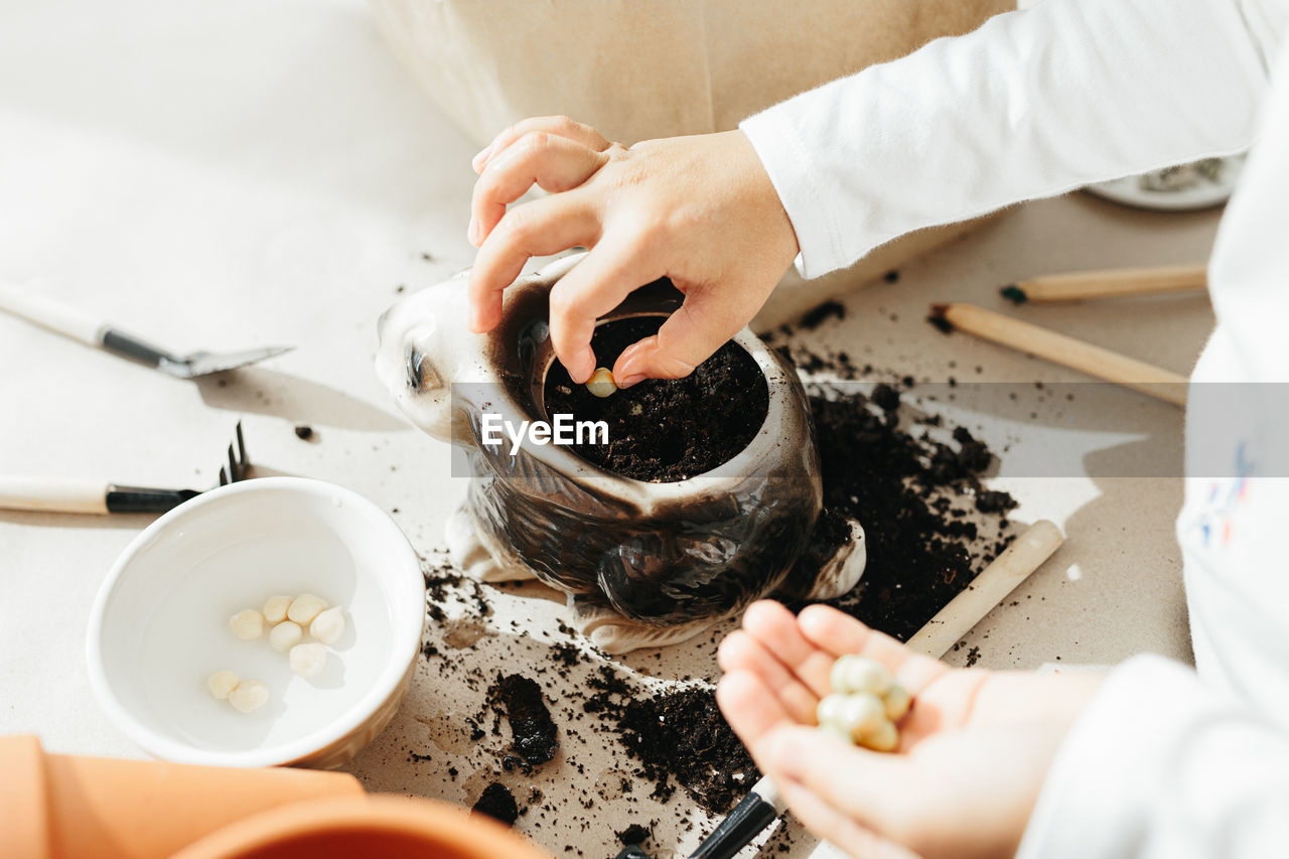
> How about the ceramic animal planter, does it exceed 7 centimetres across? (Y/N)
Y
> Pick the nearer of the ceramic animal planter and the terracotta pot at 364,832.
The terracotta pot
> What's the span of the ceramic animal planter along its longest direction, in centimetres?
Around 17.9 centimetres
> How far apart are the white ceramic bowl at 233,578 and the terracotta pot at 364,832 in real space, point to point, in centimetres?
Around 15.0 centimetres
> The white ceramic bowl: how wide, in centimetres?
Around 11.9 centimetres
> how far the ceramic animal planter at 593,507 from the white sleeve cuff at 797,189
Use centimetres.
Around 12.7 centimetres
